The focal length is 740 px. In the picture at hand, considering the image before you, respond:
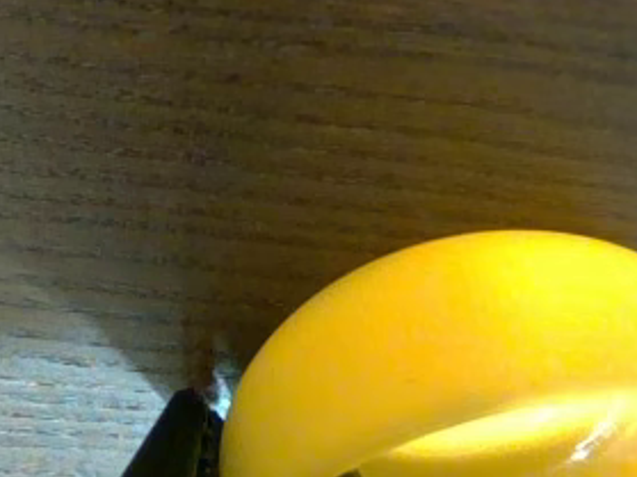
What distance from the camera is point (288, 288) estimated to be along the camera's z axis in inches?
3.59

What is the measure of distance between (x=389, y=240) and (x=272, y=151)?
1.8 centimetres

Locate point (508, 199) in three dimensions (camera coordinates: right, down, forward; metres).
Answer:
(0.022, -0.005, 0.087)

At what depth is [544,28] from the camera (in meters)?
0.076

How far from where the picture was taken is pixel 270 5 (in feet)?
0.235

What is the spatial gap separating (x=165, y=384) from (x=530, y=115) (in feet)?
0.185

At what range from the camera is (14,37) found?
70mm

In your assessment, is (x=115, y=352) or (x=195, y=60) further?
(x=115, y=352)

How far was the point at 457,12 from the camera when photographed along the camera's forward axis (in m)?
0.074

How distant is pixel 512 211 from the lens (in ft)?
0.290

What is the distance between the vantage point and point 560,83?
80 millimetres

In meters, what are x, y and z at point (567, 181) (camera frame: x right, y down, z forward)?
(0.028, -0.007, 0.087)

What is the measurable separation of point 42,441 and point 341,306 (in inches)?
1.88

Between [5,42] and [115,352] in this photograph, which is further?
[115,352]

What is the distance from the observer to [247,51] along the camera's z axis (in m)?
0.074

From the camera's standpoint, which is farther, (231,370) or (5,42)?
(231,370)

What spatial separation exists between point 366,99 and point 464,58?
11 millimetres

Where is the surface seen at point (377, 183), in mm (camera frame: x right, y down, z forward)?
(6, -6, 84)

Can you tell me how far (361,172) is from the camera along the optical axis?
8.3 centimetres

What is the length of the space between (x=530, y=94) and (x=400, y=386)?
3.4 cm

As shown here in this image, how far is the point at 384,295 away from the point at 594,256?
0.080ft
